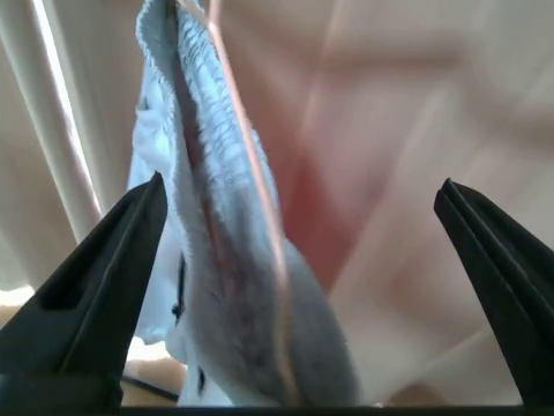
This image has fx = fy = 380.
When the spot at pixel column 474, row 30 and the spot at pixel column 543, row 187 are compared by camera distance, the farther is the spot at pixel column 543, row 187.
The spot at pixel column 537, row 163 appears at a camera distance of 0.379 m.
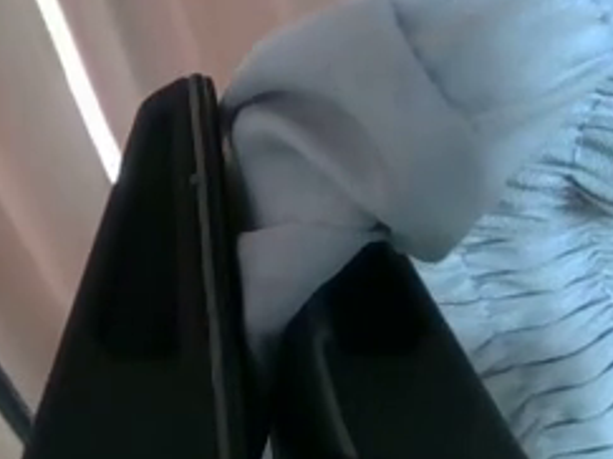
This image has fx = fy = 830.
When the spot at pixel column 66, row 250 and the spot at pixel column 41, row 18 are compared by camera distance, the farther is the spot at pixel column 66, row 250.
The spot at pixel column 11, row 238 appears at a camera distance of 0.819 m.
